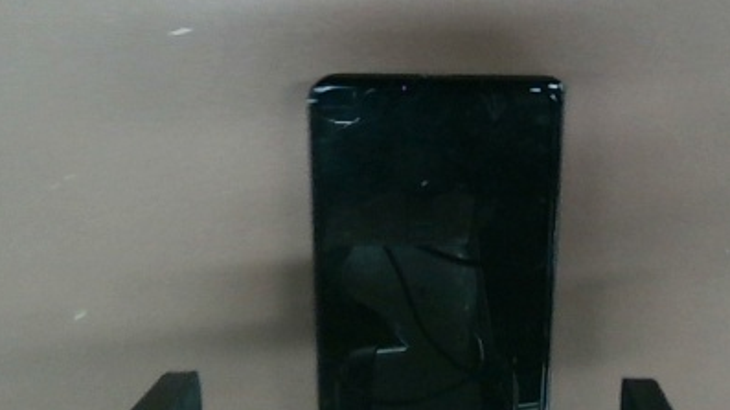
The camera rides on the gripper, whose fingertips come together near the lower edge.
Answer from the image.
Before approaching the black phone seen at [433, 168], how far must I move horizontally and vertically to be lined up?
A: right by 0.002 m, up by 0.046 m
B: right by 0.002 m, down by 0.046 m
A
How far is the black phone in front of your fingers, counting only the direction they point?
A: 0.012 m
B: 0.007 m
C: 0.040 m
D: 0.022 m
C
